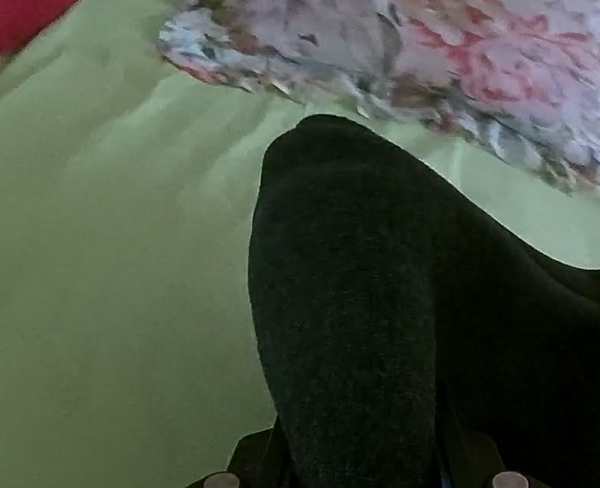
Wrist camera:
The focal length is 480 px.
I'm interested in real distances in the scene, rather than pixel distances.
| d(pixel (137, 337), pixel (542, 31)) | 38.7 cm |
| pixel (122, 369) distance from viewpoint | 19.7 cm |
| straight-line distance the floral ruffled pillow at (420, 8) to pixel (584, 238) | 23.5 cm |
